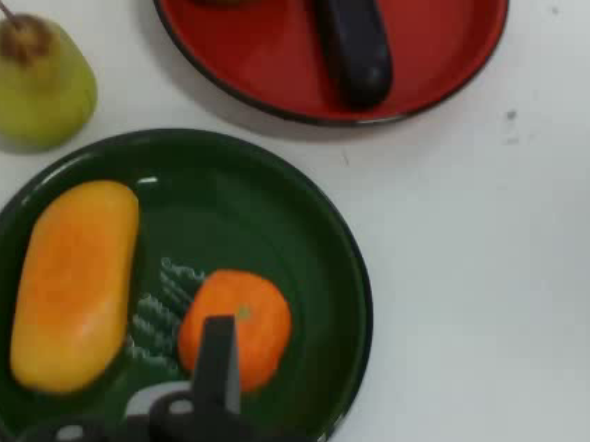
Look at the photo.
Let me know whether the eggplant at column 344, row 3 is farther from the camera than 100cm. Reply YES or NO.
NO
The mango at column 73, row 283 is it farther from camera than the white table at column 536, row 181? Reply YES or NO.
NO
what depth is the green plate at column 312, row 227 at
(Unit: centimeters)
50.1cm
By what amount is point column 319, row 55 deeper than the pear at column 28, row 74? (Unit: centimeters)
11.7cm
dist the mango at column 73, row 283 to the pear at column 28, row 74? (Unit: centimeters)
11.7cm
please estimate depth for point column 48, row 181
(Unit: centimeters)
48.4cm
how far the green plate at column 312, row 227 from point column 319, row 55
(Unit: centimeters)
13.7cm
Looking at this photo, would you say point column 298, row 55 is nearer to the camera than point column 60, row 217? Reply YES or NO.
NO
